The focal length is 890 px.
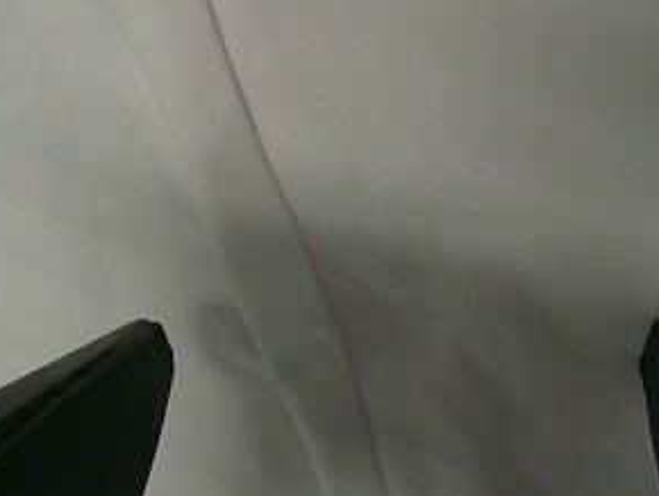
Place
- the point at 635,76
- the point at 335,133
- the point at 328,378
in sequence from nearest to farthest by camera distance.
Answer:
the point at 635,76 < the point at 335,133 < the point at 328,378

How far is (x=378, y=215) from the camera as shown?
0.152m

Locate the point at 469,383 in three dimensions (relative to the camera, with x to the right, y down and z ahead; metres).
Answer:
(0.025, 0.024, 0.158)

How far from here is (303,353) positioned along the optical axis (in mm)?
169

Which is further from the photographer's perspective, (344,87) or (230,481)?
(230,481)

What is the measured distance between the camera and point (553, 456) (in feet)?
0.518

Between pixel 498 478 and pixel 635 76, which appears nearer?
pixel 635 76

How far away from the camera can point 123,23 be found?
0.506 ft

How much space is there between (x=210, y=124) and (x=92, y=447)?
0.059m

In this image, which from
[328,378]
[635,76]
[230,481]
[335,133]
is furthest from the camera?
[230,481]

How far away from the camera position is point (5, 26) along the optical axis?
16.3 cm

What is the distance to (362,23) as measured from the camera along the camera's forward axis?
0.139m

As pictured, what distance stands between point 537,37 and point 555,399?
0.208 feet

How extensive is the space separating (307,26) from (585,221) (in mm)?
54

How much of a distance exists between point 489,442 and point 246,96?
0.075 m

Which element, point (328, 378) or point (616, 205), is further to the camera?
point (328, 378)

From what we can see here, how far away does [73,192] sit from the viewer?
0.567 ft

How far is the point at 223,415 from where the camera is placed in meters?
0.184

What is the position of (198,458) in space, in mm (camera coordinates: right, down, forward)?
(-27, 44, 192)

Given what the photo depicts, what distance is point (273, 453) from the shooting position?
184 millimetres

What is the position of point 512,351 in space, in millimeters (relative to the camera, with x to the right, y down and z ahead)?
(32, 18, 152)
